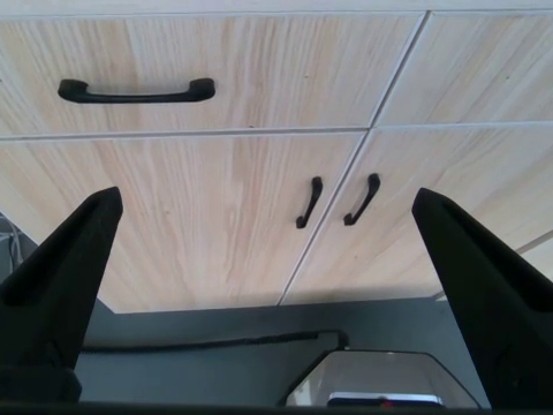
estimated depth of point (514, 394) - 9.0 centimetres.
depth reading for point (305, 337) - 104.2 centimetres.
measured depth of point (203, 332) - 100.9 centimetres.
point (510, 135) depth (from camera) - 45.1 centimetres.
